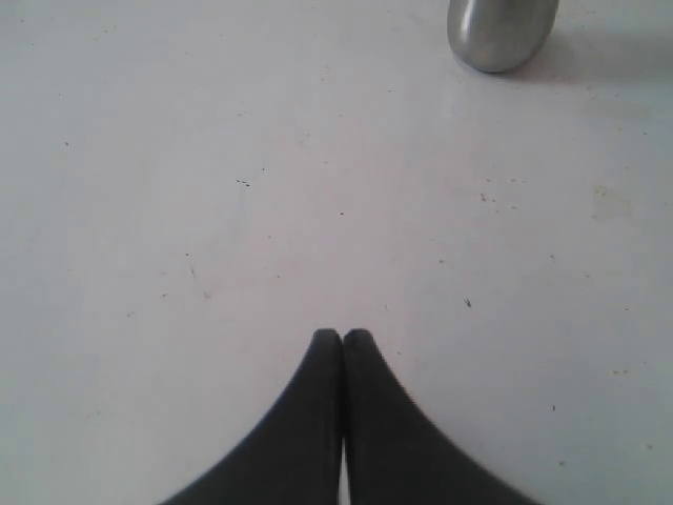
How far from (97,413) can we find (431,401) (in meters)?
0.15

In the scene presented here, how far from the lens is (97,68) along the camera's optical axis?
0.40 m

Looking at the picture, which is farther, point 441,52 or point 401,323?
point 441,52

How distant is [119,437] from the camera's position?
22.2cm

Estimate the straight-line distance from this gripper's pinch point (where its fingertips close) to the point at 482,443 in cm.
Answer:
13.5

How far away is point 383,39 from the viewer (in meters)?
0.43

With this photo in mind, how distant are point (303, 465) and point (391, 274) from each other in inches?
8.50

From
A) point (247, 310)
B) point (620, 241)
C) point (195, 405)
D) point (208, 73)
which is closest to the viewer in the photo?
point (195, 405)

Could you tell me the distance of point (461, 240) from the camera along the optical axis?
0.30m

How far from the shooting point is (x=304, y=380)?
9.2 centimetres

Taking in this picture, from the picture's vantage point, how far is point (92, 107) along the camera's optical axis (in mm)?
369

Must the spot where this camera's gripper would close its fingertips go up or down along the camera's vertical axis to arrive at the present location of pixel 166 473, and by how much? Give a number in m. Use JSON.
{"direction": "down", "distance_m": 0.068}

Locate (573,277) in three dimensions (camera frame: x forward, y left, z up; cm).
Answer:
(28.3, -13.0, -2.6)

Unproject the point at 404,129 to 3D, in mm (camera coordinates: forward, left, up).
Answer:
(358, -48, 69)

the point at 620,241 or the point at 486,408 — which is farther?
the point at 620,241

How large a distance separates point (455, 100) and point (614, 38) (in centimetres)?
17.3

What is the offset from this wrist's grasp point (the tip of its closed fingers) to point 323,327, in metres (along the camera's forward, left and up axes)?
(0.139, 0.007, -0.017)

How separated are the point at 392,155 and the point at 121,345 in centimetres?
19.8

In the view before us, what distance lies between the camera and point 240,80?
15.48 inches

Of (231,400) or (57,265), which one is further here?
(57,265)

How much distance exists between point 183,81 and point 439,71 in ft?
0.64

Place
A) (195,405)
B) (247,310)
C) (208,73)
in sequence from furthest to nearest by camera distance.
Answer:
(208,73)
(247,310)
(195,405)

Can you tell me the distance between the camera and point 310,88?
0.39 meters

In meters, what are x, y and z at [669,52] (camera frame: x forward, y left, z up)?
(0.429, -0.275, 0.146)

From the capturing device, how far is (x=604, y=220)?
1.018ft

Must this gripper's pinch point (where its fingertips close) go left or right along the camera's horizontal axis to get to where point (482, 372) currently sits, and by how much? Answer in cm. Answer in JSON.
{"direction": "right", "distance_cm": 6.8}

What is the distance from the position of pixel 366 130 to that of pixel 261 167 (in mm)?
79
